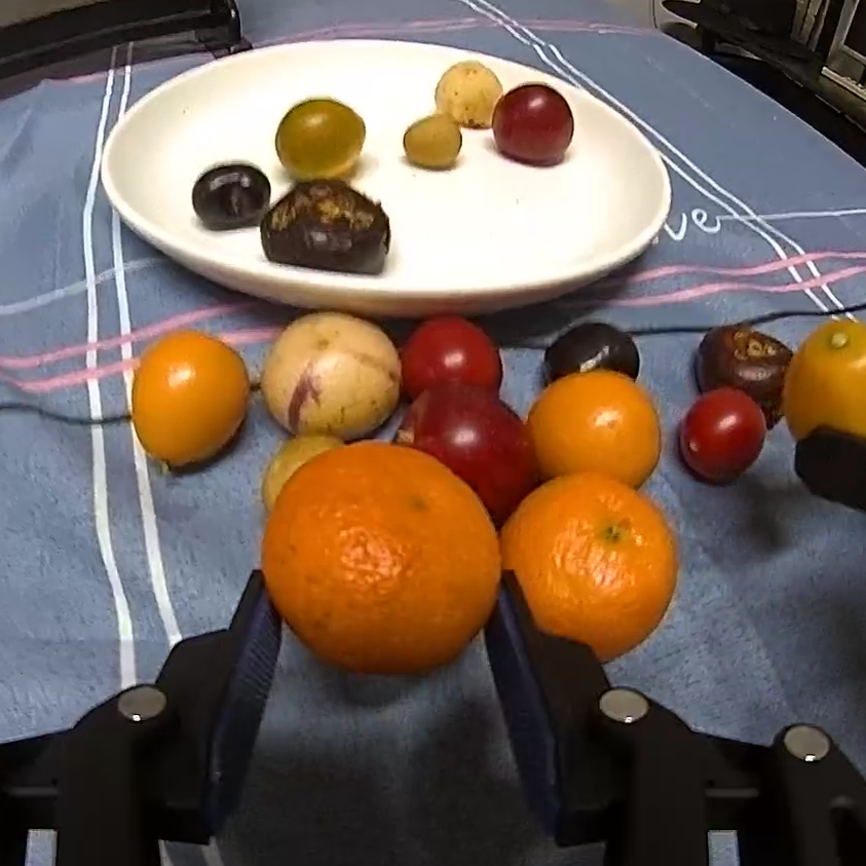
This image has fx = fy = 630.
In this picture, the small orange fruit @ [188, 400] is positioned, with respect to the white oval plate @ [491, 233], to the left.
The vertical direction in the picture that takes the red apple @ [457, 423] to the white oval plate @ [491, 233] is up.
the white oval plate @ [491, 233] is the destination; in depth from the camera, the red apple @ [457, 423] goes farther
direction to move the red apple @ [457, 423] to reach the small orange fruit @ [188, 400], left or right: left
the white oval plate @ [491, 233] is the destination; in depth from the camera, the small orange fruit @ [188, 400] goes farther
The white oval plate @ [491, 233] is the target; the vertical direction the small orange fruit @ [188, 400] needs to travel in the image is up.
